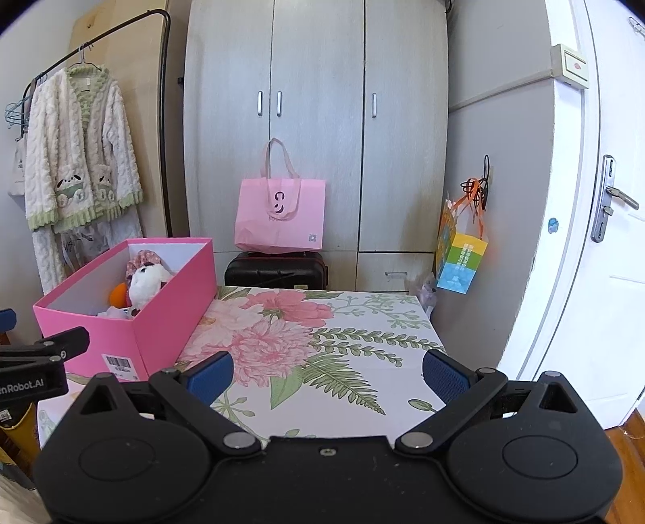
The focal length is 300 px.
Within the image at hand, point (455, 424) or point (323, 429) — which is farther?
point (323, 429)

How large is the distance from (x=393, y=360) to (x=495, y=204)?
0.614 metres

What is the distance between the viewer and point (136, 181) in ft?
3.309

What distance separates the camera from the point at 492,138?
2.391 ft

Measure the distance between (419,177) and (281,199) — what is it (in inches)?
21.33

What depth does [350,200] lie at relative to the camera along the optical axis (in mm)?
1123

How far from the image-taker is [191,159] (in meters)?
1.007

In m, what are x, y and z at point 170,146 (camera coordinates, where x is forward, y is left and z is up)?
(1.119, 0.712, 0.636)

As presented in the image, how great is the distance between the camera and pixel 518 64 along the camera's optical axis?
497 mm

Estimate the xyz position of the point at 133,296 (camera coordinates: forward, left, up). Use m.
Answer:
(0.364, 0.276, -0.014)

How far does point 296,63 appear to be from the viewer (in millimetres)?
874

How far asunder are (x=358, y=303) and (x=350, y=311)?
33 millimetres

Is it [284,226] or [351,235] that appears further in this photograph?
[351,235]

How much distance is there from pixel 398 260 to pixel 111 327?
3.718 ft

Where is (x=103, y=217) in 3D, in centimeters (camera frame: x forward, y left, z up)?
(92.2, 88.3, 27.4)

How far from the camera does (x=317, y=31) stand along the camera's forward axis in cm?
81.2

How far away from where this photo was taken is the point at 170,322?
1.176ft

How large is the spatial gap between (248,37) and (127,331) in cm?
112.4

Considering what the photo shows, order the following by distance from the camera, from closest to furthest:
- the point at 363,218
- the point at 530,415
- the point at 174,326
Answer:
the point at 530,415 → the point at 174,326 → the point at 363,218

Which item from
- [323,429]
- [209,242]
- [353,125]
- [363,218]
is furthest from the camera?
[363,218]

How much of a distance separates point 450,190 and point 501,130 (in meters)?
0.435

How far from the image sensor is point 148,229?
1.221 meters

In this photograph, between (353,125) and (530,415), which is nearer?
(530,415)
